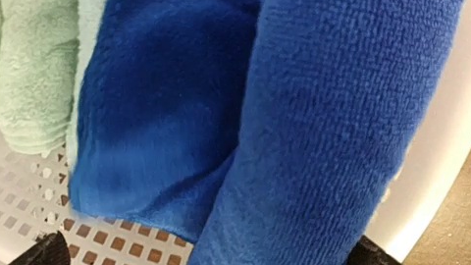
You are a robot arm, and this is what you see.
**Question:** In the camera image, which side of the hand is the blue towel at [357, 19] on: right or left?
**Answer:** right

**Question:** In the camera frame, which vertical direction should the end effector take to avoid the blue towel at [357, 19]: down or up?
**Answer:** down

